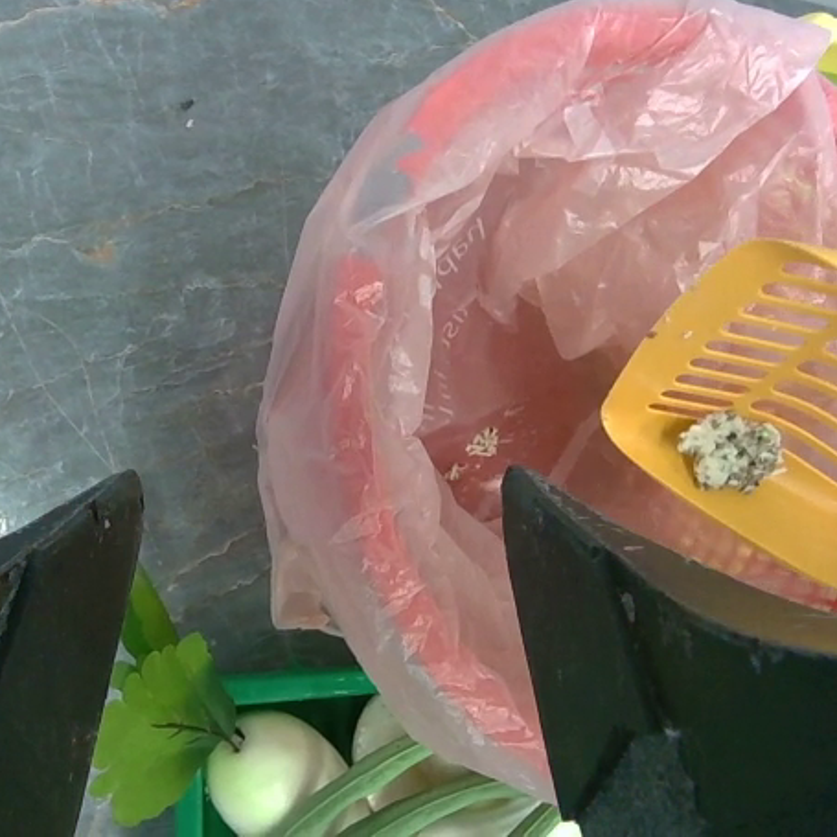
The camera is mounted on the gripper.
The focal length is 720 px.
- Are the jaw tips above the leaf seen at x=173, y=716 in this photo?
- Yes.
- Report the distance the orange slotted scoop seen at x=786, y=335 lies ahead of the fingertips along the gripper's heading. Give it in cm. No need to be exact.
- Estimated 6 cm.
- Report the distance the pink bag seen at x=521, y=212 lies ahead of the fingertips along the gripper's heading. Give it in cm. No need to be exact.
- Estimated 15 cm.
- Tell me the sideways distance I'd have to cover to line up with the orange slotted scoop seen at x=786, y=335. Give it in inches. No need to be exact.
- 5 in to the right, more or less.
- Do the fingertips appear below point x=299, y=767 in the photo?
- No.
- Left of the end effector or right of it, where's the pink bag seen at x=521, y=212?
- Right, judging by the image.
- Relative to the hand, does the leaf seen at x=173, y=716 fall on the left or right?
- Left, that's it.
